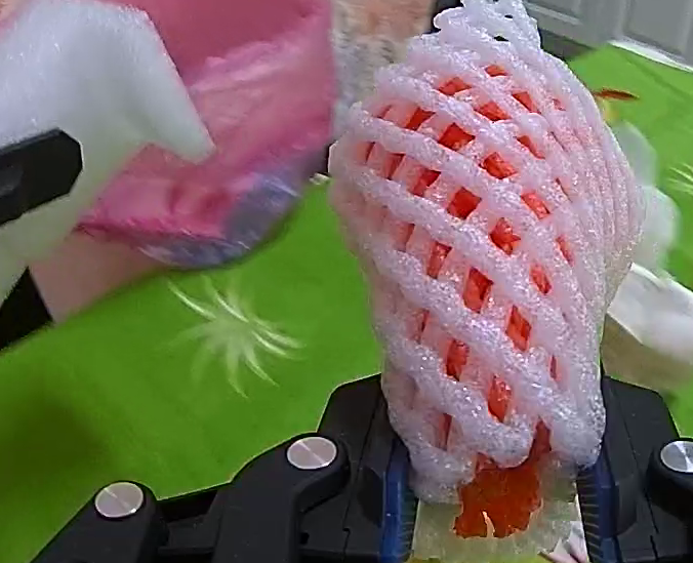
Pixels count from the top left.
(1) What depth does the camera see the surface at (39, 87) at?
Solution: 149 mm
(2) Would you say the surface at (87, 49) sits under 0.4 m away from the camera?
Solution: Yes
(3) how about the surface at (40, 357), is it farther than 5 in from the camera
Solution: Yes
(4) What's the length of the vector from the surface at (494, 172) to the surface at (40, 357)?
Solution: 244 mm
